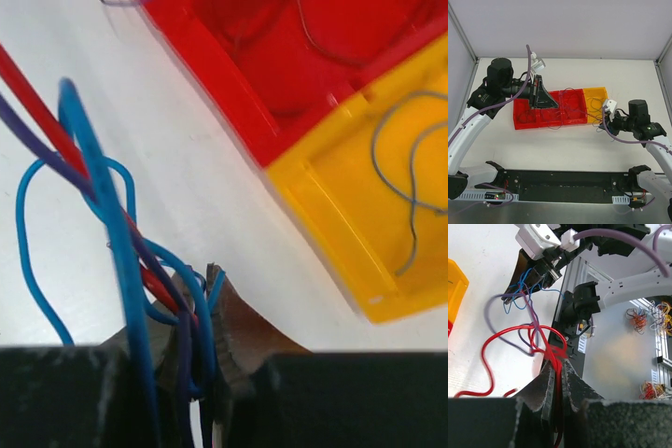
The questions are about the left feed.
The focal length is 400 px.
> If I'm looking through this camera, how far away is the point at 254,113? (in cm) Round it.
approx. 25 cm
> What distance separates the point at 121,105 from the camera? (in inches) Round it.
approx. 12 in
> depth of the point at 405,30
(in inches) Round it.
approx. 12 in
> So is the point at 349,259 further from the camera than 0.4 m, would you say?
no
